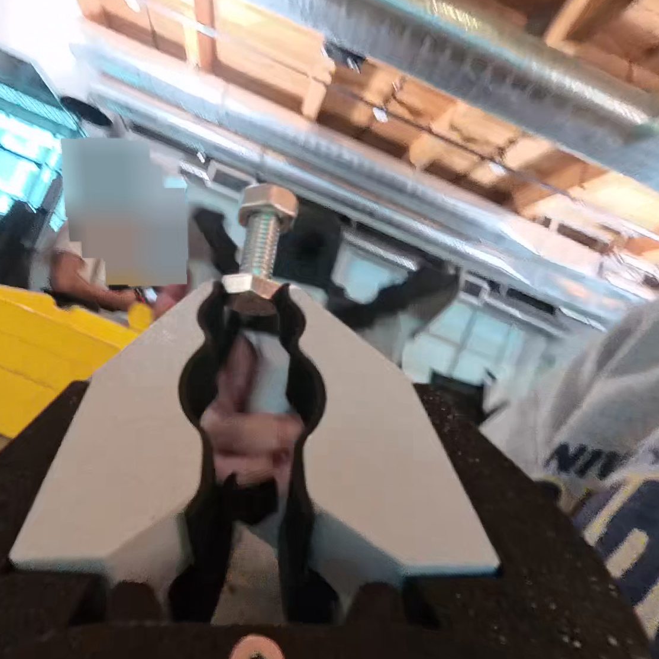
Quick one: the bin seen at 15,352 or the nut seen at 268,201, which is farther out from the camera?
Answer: The bin.
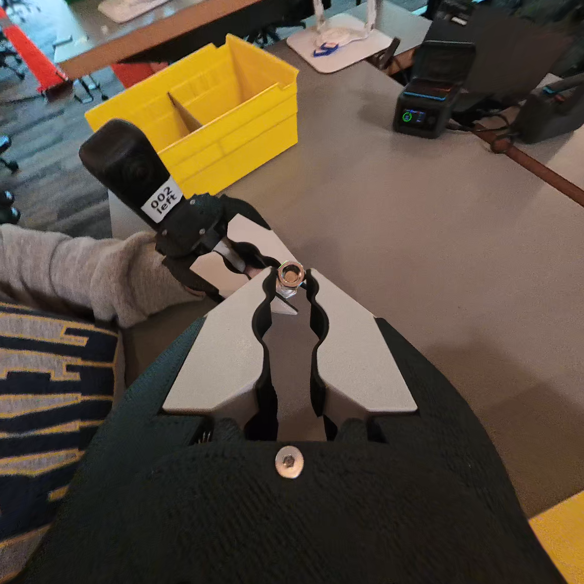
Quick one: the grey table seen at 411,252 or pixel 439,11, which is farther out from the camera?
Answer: Pixel 439,11.
